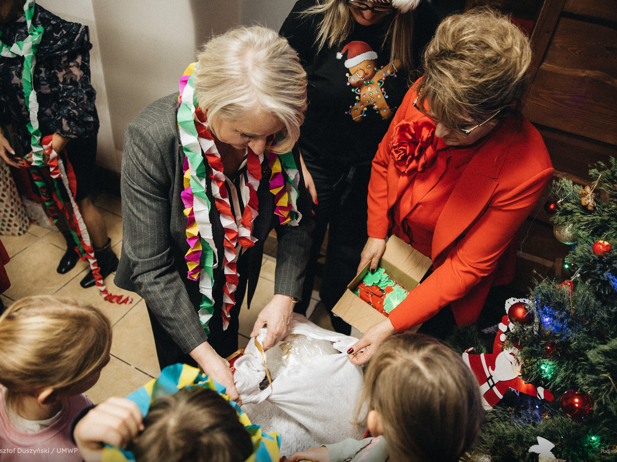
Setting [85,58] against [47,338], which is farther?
[85,58]

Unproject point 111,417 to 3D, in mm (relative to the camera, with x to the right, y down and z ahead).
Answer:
(-368, 349, 749)

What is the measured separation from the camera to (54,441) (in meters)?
1.12

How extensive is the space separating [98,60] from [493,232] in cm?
270

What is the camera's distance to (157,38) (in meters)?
2.39

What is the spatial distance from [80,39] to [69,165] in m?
0.69

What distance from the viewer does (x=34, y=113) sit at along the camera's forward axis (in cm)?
216

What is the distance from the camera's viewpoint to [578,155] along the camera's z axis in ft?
6.51

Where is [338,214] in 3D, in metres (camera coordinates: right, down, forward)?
(0.16, -0.09, 2.08)

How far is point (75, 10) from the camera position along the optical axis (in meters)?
2.56

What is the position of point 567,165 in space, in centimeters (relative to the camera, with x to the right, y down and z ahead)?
(137, -35, 203)

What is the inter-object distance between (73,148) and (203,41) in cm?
98

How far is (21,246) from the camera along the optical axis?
2.87 m

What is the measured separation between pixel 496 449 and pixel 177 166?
1.32 m

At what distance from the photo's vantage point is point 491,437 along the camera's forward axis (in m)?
1.23

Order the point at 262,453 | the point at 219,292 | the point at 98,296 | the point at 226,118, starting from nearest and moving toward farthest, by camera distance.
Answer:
the point at 262,453 → the point at 226,118 → the point at 219,292 → the point at 98,296

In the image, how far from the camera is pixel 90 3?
2486 mm

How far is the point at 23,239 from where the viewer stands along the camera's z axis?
2919 millimetres

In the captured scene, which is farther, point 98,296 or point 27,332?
point 98,296

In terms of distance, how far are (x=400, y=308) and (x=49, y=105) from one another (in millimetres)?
2137

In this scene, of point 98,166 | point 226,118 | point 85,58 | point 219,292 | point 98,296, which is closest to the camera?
point 226,118

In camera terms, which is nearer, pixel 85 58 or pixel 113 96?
pixel 85 58

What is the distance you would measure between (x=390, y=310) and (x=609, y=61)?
149cm
